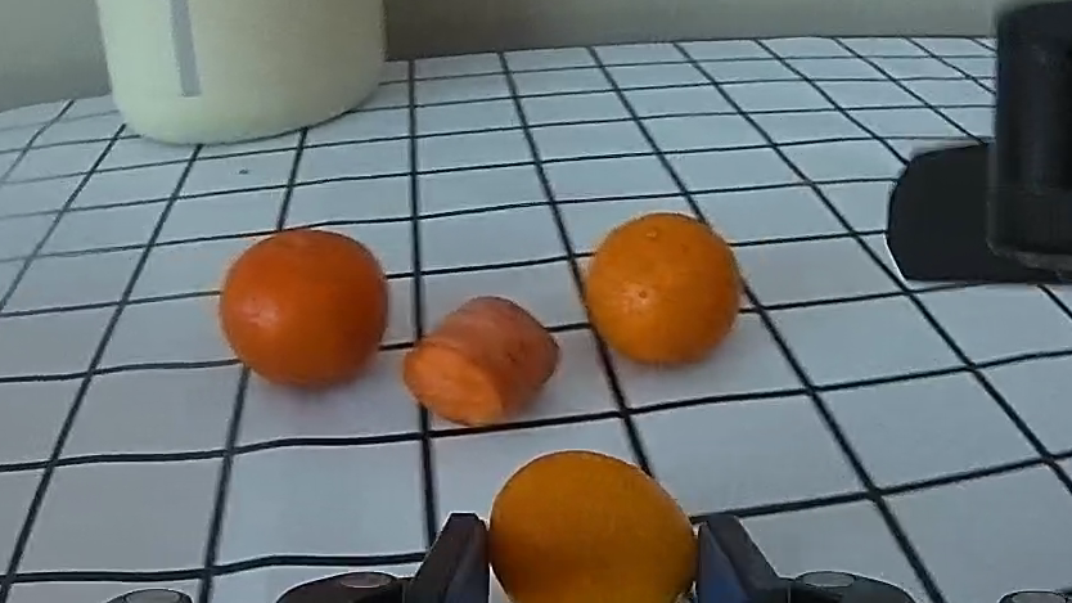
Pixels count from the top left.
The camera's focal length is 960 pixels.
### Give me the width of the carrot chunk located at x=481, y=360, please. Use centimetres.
3.1

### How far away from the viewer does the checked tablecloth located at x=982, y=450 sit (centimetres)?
21.0

